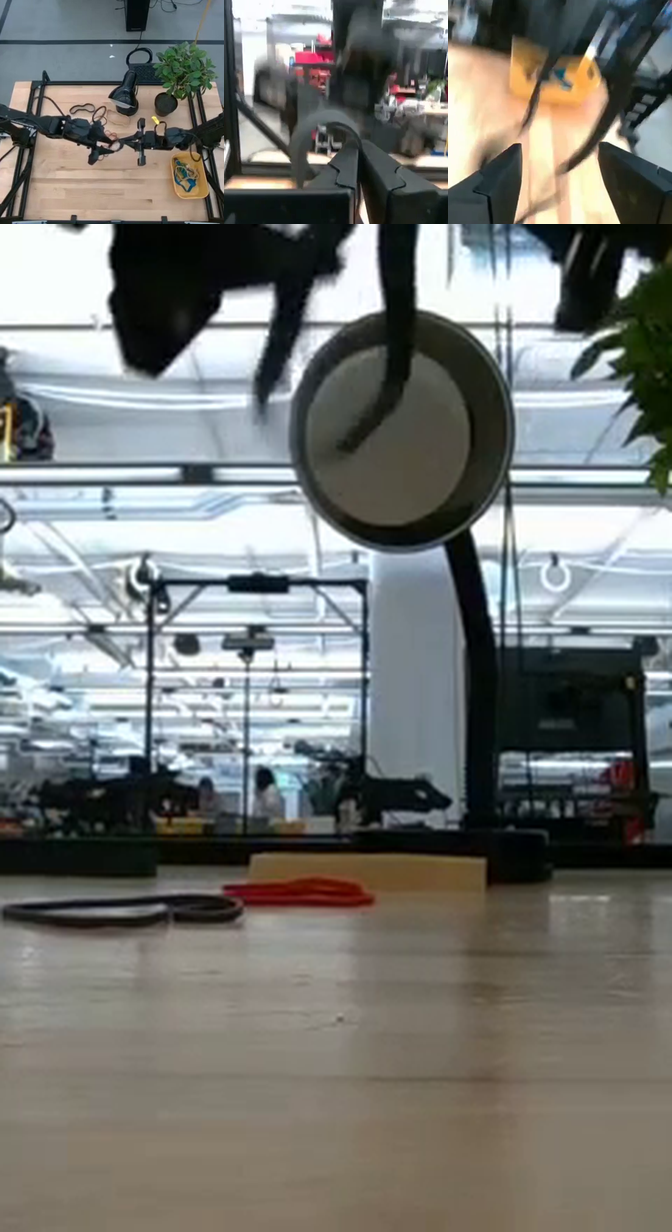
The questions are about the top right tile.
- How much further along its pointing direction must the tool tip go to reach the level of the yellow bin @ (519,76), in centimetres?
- The yellow bin @ (519,76) is 32.8 cm ahead.
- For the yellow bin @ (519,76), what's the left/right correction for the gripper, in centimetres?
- Roughly 5.3 cm to the left.
